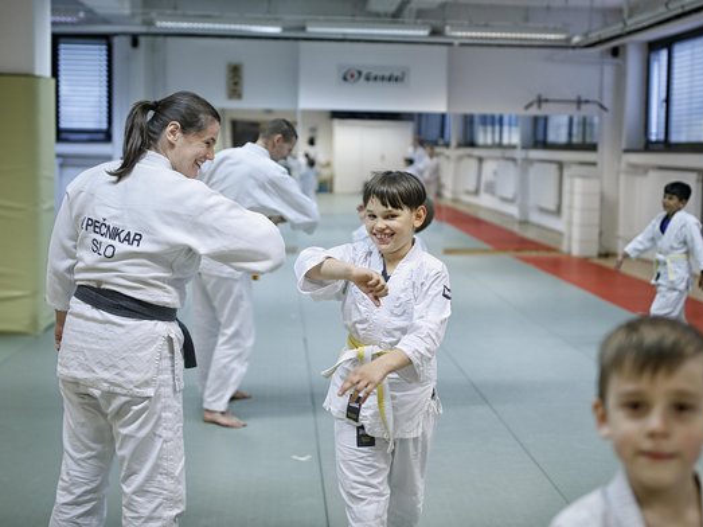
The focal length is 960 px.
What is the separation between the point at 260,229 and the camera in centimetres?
291

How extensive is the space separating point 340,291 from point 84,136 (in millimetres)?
12946

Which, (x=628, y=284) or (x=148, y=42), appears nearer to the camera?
(x=628, y=284)

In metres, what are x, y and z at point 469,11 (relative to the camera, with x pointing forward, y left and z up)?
(15.16, -1.86, 3.97)

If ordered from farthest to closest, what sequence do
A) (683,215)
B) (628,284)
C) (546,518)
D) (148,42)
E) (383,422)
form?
(148,42)
(628,284)
(683,215)
(546,518)
(383,422)

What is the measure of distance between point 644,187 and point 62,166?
8.96 metres

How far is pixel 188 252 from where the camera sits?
2.96 m

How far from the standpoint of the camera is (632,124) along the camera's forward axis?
1483 cm

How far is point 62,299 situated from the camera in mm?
3213

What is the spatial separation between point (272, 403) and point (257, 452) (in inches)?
39.5

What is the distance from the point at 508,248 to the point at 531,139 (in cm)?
550

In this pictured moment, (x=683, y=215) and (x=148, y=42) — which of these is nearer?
(x=683, y=215)

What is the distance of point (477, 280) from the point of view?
1197 centimetres

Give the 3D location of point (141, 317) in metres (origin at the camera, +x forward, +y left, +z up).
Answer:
(2.92, 0.63, -0.16)

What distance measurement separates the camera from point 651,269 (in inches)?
520

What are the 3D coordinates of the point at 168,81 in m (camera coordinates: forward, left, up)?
(14.68, 2.77, 2.76)

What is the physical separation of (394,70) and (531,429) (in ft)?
32.7

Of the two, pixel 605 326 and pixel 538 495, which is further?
pixel 605 326

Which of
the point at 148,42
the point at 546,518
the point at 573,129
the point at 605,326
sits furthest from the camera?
the point at 573,129

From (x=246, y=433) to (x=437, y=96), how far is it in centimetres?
1023

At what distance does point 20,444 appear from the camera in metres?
5.20

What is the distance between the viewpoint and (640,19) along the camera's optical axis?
37.3 ft

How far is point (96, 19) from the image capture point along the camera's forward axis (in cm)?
1397
